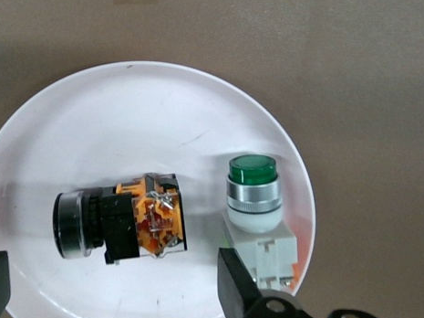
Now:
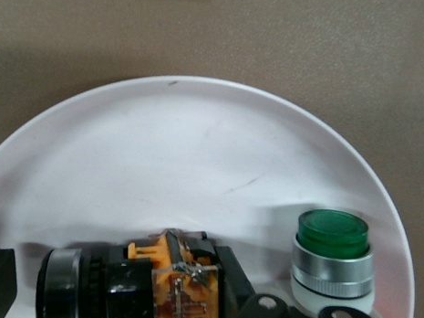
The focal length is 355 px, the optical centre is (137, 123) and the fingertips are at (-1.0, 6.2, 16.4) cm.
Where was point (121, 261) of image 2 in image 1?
[111, 195]
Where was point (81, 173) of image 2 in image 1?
[72, 136]
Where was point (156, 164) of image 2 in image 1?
[127, 127]
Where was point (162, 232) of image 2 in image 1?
[143, 176]
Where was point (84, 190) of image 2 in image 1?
[76, 149]
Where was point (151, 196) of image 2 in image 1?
[124, 151]
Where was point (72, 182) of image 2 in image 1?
[66, 143]
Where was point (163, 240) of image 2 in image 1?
[143, 181]
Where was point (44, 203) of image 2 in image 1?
[47, 159]
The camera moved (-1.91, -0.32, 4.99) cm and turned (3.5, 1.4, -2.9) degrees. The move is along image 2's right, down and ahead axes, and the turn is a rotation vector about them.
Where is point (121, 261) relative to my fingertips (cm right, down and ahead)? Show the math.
Same point in image 1: (111, 195)
Lens distortion: small
Without the rotation = (111, 195) rotated by (-3.5, -1.4, 2.9) degrees = (98, 216)
Shift in y = 216 − 261 = -45 px
Pixels from centre = 216 − 123 = 93 px
Depth = (focal length × move down − pixels from centre × move ahead) ÷ shift = (355 × (-0.32) − 93 × 4.99) ÷ (-45) = (-113.6 − 464.07) ÷ (-45) = -577.67 ÷ (-45) = 12.8 cm
Right of the camera = (x − centre x) × depth ÷ focal length = (121 − 137) × 12.8 ÷ 355 = -0.6 cm
Down from the camera = (y − centre y) × depth ÷ focal length = (261 − 123) × 12.8 ÷ 355 = 5.0 cm
Offset = (right, down, depth) − fingertips = (-0.6, 5.0, 12.8) − (-1.0, 6.2, 16.4) = (0.4, -1.2, -3.6) cm
Is that point where the fingertips would close? maybe
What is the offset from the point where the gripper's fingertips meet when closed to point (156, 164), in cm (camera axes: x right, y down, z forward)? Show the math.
Same point in image 1: (127, 127)
Lens distortion: small
Without the rotation = (127, 127) rotated by (-3.5, -1.4, 2.9) degrees = (118, 148)
Shift in x = 118 − 156 = -38 px
Pixels from centre = 118 − 137 = -19 px
Depth = (focal length × move right − pixels from centre × move ahead) ÷ shift = (355 × (-1.91) − (-19) × 4.99) ÷ (-38) = (-678.05 − (-94.81)) ÷ (-38) = -583.24 ÷ (-38) = 15.3 cm
Right of the camera = (x − centre x) × depth ÷ focal length = (156 − 137) × 15.3 ÷ 355 = 0.8 cm
Down from the camera = (y − centre y) × depth ÷ focal length = (164 − 123) × 15.3 ÷ 355 = 1.8 cm
Offset = (right, down, depth) − fingertips = (0.8, 1.8, 15.3) − (-1.0, 6.2, 16.4) = (1.8, -4.4, -1.1) cm
Is that point where the fingertips would close? no
